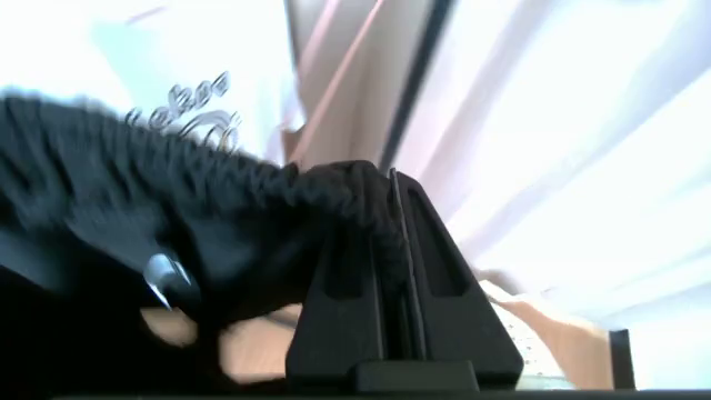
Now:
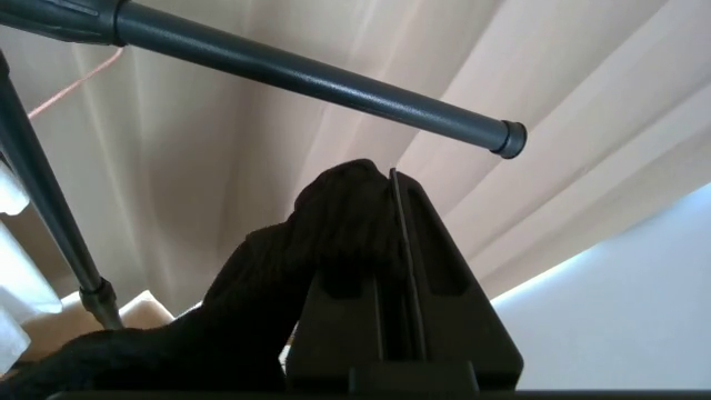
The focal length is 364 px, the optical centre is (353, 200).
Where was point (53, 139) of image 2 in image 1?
[325, 79]
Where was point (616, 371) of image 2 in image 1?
out of view
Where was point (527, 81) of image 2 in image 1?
out of view
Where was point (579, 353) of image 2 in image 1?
out of view
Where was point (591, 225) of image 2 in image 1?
out of view
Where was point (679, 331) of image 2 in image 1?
out of view
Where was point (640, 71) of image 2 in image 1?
out of view
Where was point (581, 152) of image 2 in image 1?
out of view
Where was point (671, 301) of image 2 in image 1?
out of view
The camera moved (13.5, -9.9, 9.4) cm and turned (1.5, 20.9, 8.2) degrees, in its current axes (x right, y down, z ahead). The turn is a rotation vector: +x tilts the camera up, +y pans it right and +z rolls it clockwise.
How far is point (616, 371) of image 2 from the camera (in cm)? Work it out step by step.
In image 1: out of view, so can't triangulate
Estimated depth ≈ 83.4 cm
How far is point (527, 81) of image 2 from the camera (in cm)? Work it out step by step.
In image 1: out of view, so can't triangulate
Estimated depth ≈ 50.9 cm
